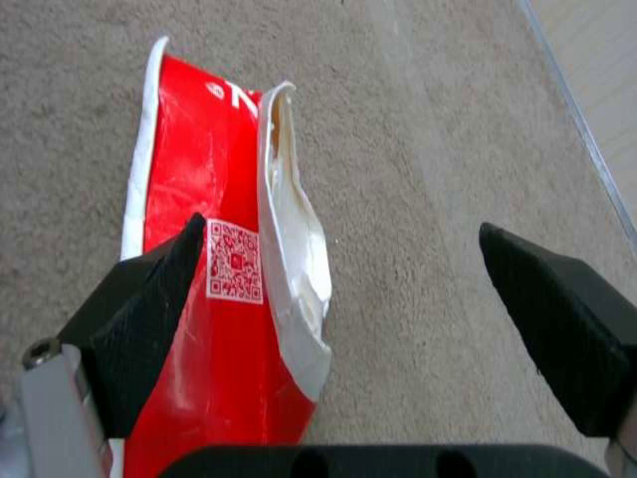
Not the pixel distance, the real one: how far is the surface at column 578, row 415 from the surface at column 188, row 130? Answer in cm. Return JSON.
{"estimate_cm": 16.6}
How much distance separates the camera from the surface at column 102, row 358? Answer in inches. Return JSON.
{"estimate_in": 2.7}
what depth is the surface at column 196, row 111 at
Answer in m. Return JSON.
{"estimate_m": 0.163}
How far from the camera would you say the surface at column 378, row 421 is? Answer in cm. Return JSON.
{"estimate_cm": 19.7}
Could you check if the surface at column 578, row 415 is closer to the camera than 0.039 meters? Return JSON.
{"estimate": false}
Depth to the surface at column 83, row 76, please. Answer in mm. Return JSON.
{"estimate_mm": 158}
